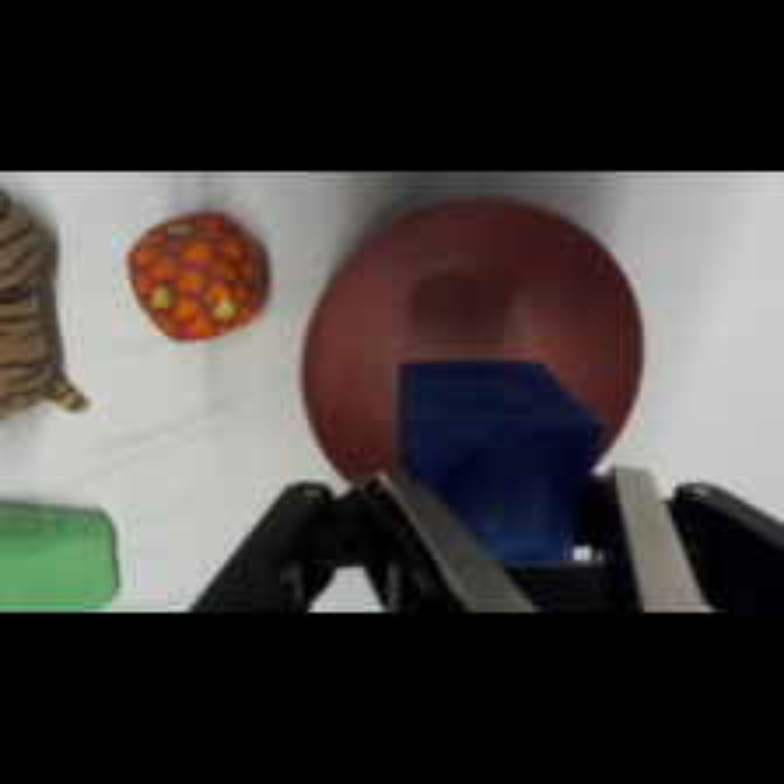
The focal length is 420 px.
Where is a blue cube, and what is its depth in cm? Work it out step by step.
Position in the image: (505, 446)
Edge pixels: (404, 463), (593, 463)
Size in pixels = 593 - 404 = 189 px
Physical size: about 5.2 cm
Distance = focal length * physical size / size in pixels = 420 * 5.2 / 189 = 11.6 cm
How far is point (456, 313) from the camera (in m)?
0.262
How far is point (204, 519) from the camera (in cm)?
31.2
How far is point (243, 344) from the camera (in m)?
0.268
